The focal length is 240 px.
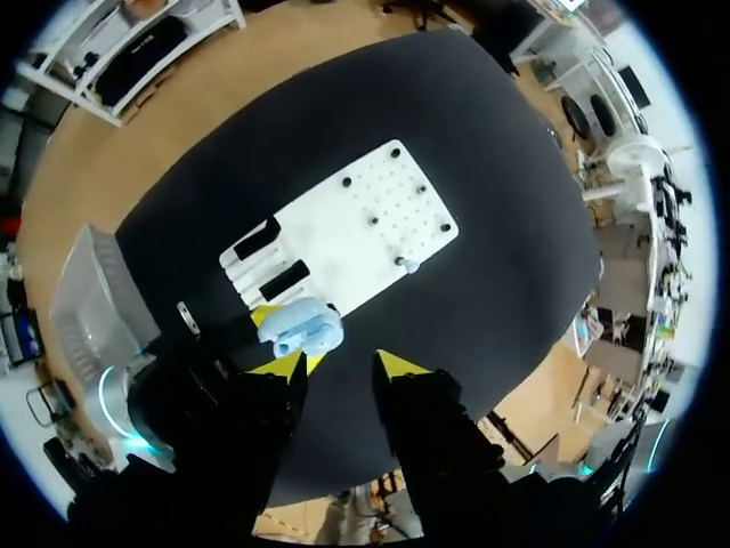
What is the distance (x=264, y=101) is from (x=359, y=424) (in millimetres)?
525

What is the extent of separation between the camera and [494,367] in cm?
33.7

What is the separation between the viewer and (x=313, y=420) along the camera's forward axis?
0.317m

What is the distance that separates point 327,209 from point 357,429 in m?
0.337

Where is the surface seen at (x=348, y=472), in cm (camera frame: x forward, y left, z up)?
(32.7, 0.2, -38.1)

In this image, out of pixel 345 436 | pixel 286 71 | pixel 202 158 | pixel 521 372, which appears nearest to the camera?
pixel 202 158

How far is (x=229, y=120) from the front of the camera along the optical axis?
0.947 ft

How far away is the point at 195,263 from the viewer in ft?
0.969

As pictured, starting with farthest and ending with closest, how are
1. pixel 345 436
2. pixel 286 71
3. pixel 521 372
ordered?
pixel 286 71 → pixel 521 372 → pixel 345 436

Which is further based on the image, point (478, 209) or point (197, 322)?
point (478, 209)

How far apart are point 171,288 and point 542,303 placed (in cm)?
62.9

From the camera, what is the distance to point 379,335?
0.318 metres

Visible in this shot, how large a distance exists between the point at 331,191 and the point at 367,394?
0.954 feet

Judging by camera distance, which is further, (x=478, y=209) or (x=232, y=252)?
(x=478, y=209)

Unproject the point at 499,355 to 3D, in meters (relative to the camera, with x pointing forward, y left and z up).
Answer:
(0.336, -0.256, -0.153)

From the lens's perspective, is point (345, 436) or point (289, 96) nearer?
point (289, 96)

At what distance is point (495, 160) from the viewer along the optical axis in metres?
0.320

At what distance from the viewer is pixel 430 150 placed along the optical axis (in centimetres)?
31.1

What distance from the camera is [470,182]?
1.042 feet

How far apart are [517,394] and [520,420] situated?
0.203 m

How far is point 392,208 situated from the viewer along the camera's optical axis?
30.7 centimetres

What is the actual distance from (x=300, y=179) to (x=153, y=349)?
373mm

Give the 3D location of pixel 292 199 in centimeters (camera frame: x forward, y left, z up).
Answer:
(30.1, 7.4, 8.8)
